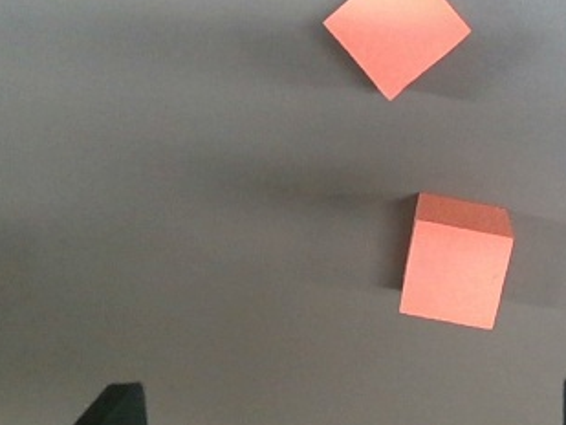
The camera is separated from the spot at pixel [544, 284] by 47 cm.
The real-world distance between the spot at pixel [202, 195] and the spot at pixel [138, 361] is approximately 14 cm.
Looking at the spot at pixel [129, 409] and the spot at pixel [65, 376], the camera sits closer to the spot at pixel [129, 409].
